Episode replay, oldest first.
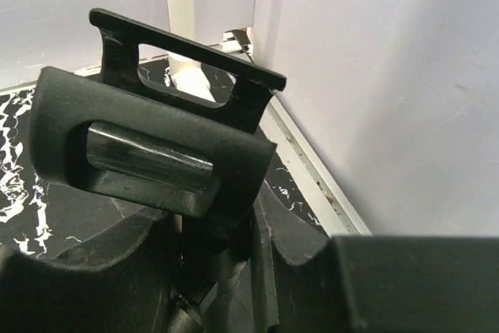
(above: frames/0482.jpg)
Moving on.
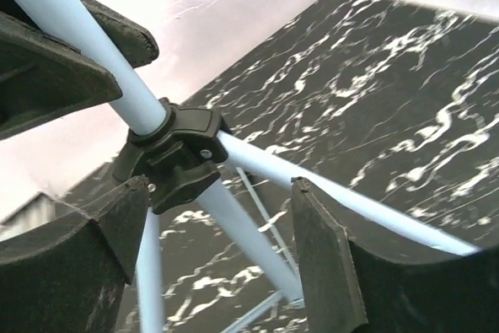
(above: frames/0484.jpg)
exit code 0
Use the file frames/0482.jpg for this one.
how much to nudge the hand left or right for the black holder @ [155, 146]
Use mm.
Left: 9 mm.

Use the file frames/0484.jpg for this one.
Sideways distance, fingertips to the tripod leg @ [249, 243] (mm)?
Right: 17 mm.

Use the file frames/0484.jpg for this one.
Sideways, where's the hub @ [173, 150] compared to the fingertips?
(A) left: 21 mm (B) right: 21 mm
A

